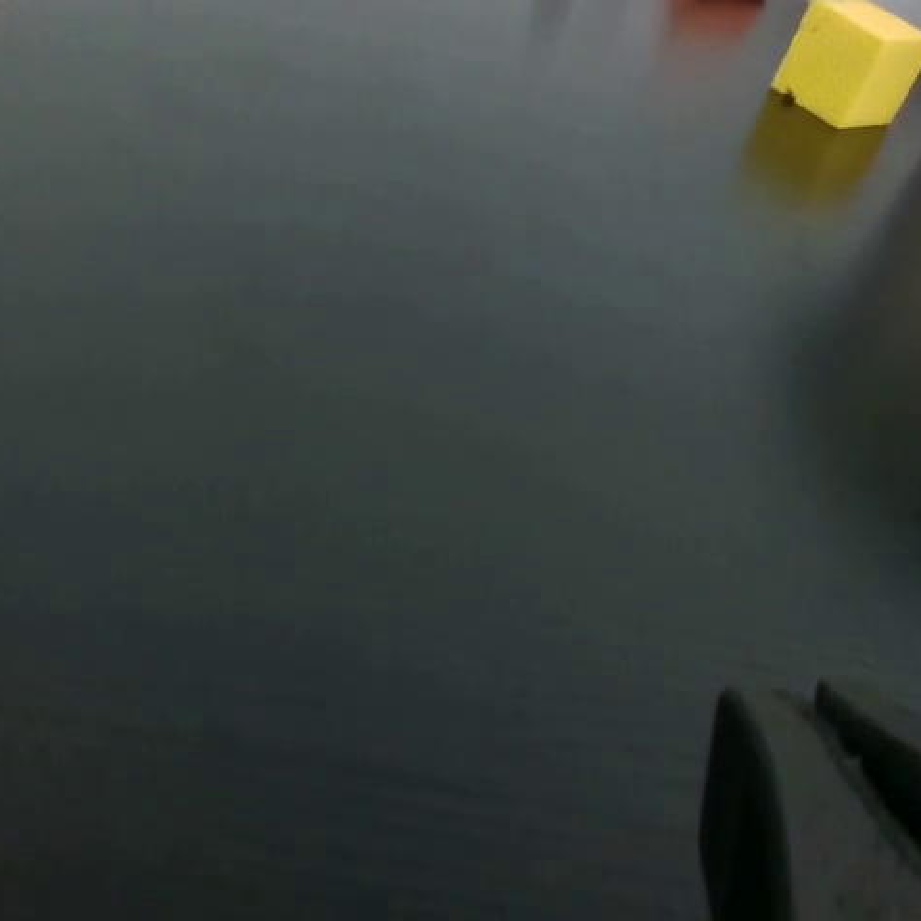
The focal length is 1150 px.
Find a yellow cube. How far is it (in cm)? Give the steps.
Pixel: (854, 58)
Endpoints: (795, 34), (907, 94)
Apparent size = √((907 − 795)² + (94 − 34)²) = 127 px
True size ≈ 4.8 cm
Depth = focal length × true size ÷ apparent size = 1150 × 4.8 ÷ 127 = 43.5 cm
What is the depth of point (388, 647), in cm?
19.1
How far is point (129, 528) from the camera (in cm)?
19.8
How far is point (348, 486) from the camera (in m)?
0.22
